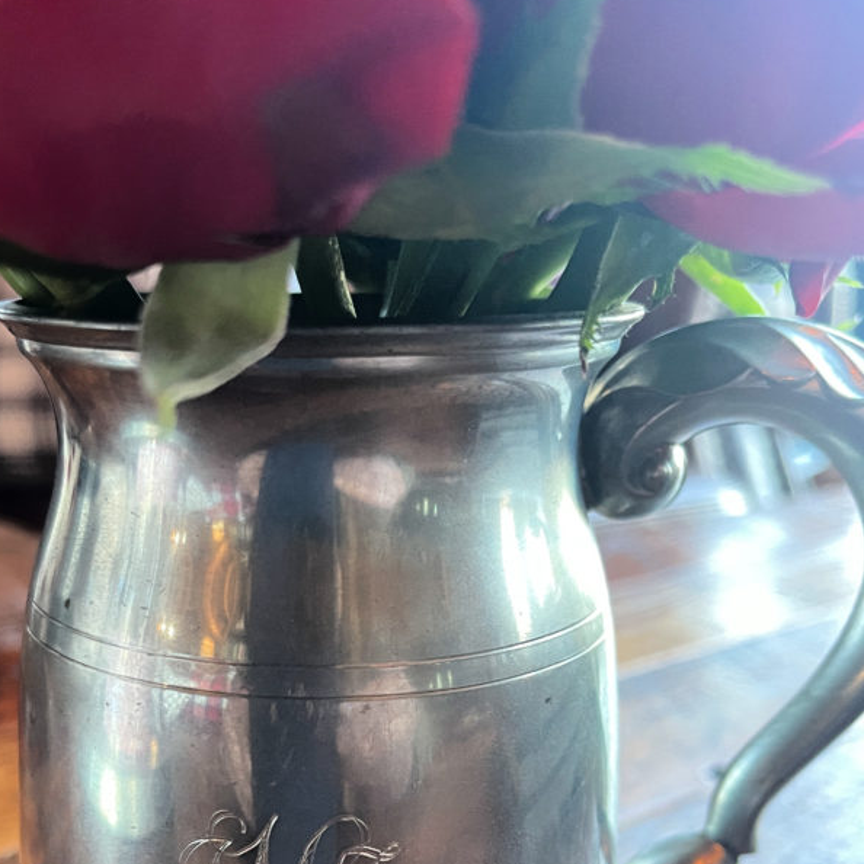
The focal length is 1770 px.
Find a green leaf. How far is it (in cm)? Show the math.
Location: (550, 181)
Opposite edges: (352, 221), (818, 181)
Apparent span = √((818 - 352)² + (221 - 181)²) = 468 px
Actual span ≈ 6.0 cm
Distance from the camera = focal length × actual span / apparent span = 1770 × 6.0 / 468 = 22.7 cm
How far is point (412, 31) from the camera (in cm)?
20.7
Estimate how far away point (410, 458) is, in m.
0.28
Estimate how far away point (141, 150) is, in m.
0.21
